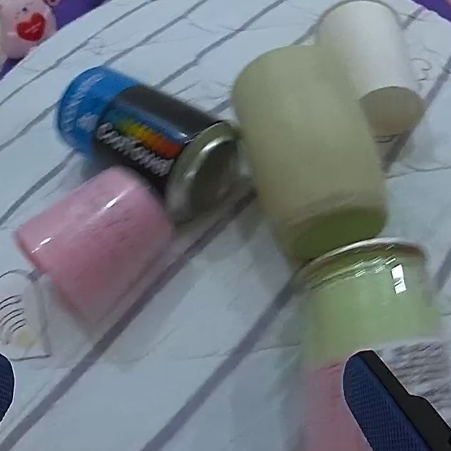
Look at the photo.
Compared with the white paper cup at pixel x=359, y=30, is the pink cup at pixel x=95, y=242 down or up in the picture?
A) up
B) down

B

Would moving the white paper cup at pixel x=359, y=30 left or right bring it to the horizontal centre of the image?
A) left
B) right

A

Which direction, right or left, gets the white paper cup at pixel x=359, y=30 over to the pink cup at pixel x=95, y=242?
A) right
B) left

B

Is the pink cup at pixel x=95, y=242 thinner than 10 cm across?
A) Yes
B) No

A

